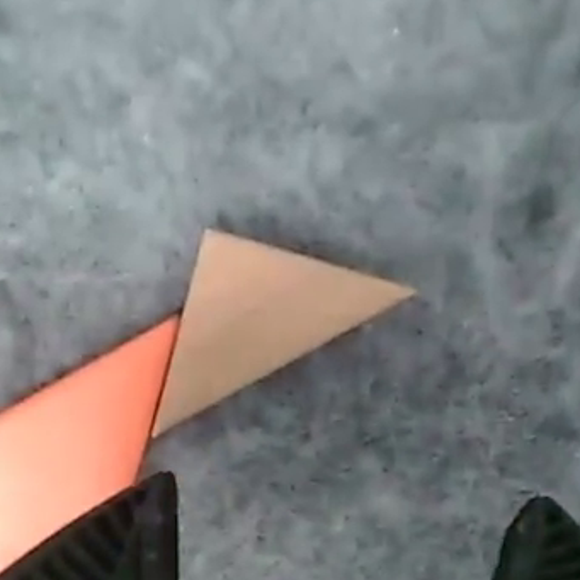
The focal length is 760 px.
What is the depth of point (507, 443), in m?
0.13
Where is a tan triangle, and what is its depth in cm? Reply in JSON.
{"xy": [257, 318], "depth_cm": 12.1}
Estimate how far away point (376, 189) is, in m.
0.12
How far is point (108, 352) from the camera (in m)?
0.13
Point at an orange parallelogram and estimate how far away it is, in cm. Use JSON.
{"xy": [28, 477], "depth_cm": 12.4}
